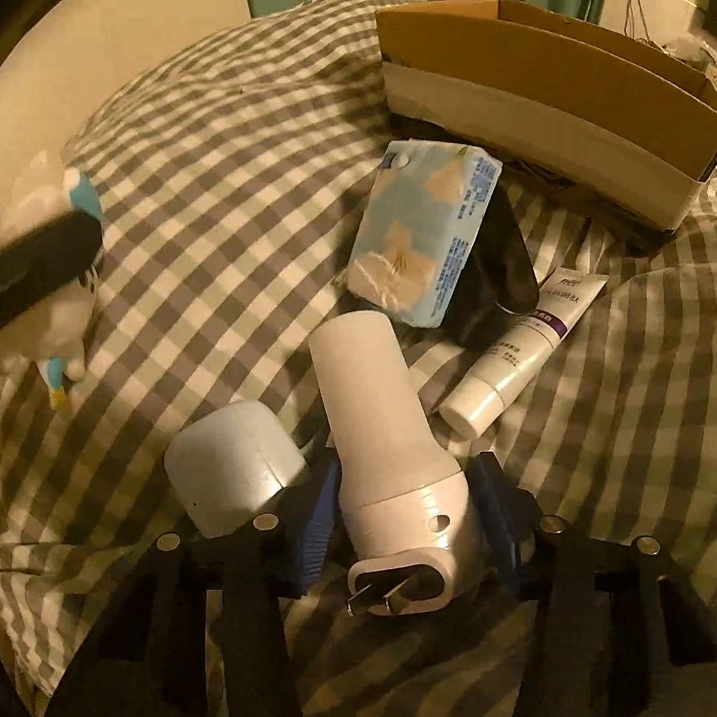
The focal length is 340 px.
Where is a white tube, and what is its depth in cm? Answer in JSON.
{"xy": [520, 353], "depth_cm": 13.1}
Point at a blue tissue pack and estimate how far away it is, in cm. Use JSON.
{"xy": [426, 242], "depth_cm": 11.7}
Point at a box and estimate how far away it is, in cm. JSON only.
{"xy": [547, 94], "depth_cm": 12.3}
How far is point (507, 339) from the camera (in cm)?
13.6
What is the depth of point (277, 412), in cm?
12.6
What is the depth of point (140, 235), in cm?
9.9
